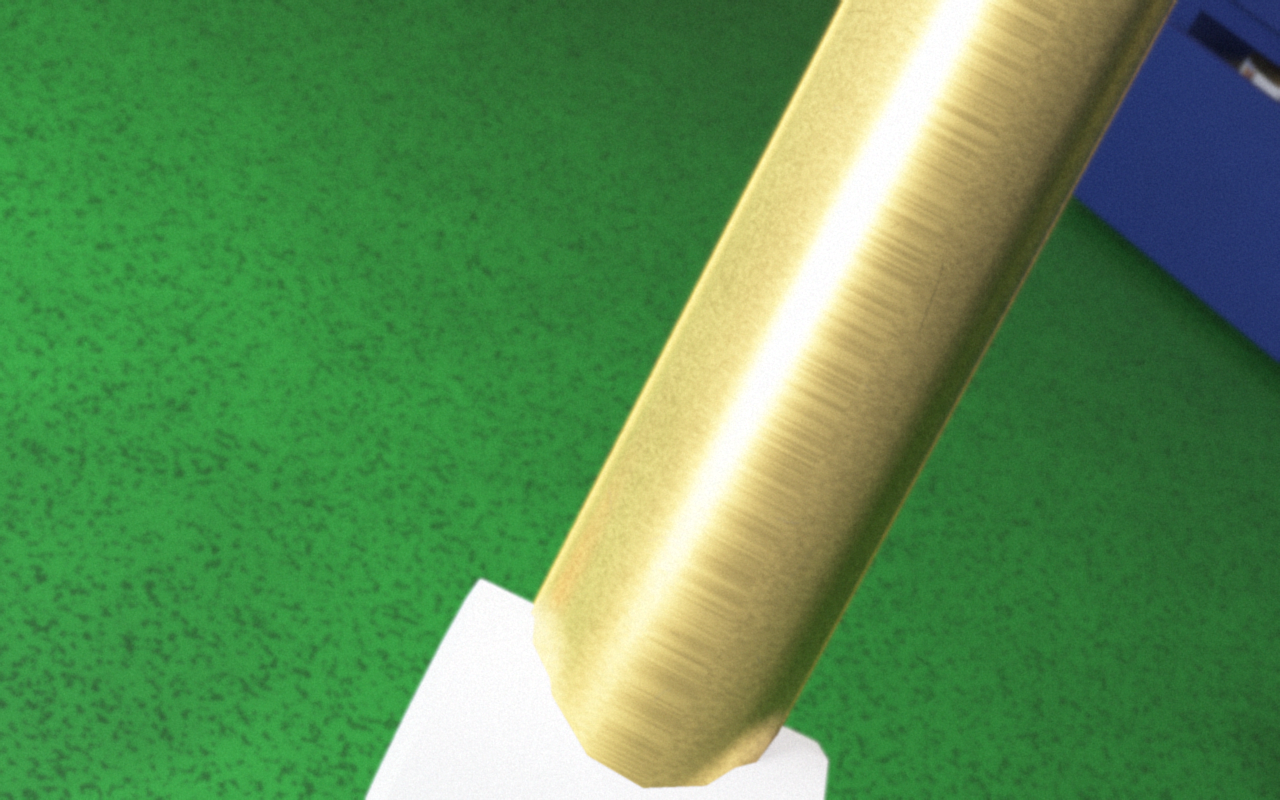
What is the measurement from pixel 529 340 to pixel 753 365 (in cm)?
59.3

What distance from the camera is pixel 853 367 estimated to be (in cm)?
32.8

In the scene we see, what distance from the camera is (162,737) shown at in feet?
2.071

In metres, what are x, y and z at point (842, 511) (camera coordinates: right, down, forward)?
(0.031, 0.017, 0.335)

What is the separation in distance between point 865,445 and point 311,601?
0.409 m

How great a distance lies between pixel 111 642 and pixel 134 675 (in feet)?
0.047

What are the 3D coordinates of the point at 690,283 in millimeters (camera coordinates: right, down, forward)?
(24, -55, 1036)

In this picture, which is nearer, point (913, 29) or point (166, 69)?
point (913, 29)

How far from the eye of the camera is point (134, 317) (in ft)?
2.630

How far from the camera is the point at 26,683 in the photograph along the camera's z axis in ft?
2.049

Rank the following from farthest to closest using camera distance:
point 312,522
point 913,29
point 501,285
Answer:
point 501,285 > point 312,522 > point 913,29

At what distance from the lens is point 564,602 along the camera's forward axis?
0.347m

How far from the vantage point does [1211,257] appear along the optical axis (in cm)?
127.8

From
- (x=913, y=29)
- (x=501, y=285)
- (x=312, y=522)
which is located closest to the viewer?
(x=913, y=29)

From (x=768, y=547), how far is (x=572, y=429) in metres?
0.545

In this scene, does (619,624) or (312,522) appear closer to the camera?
(619,624)

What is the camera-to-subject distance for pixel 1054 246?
130.1 cm

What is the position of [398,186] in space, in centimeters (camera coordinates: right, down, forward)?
(-10.7, -9.5, 98.2)

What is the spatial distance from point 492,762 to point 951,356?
0.305 feet

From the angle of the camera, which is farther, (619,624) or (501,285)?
(501,285)

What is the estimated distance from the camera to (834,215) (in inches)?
12.85

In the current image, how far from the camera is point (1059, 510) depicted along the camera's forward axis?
101.4cm

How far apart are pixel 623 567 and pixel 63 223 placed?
54.5 centimetres
